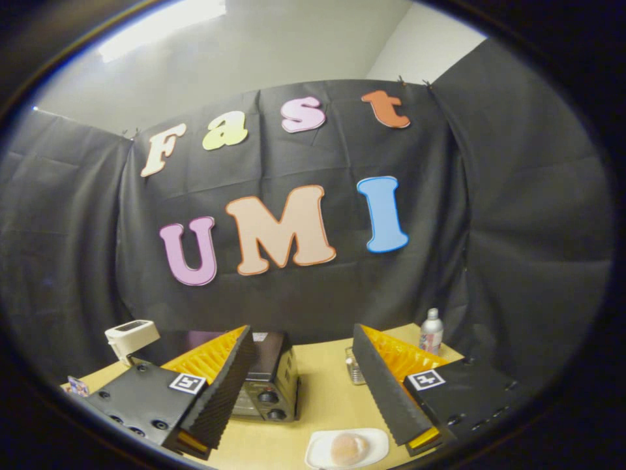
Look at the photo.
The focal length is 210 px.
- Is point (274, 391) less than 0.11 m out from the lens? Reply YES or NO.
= NO.
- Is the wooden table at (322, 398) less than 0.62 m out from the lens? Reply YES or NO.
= YES.
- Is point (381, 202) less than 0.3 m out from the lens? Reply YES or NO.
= NO.
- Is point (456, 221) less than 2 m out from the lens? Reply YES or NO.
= YES.
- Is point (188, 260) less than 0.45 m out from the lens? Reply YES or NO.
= NO.
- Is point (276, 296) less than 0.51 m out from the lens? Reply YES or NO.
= NO.
